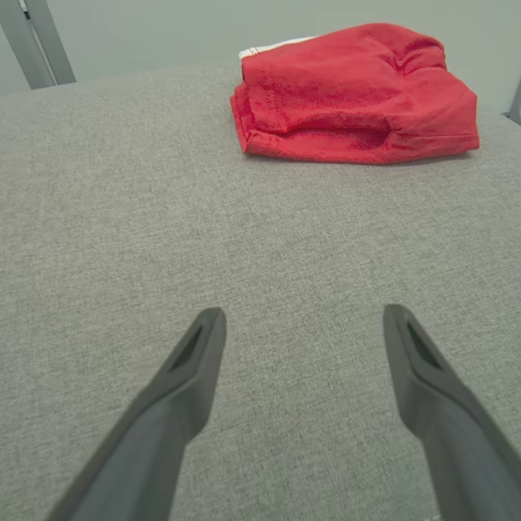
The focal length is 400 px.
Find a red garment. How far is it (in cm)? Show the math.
Pixel: (349, 97)
Edges: (234, 114), (462, 82)
Size in the image = sqrt((462 - 234)**2 + (114 - 82)**2) = 230 px
Physical size ~ 16.1 cm
Distance from the camera = focal length * physical size / size in the image = 400 * 16.1 / 230 = 28.0 cm
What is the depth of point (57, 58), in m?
0.640
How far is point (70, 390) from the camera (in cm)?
16.2
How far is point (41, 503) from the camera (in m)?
0.140
